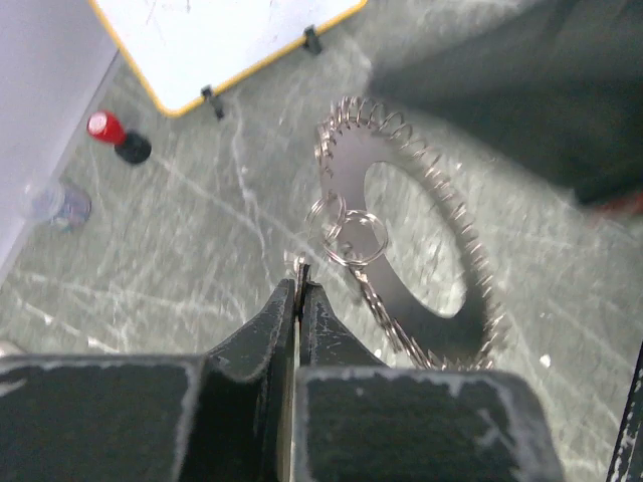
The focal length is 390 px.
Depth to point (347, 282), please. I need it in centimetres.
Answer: 42.9 cm
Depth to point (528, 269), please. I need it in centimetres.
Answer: 39.6 cm
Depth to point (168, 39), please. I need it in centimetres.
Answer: 46.8 cm
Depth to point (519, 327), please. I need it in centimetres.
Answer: 38.5 cm
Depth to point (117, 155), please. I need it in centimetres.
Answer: 50.4 cm
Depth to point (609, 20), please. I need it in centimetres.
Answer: 9.2 cm
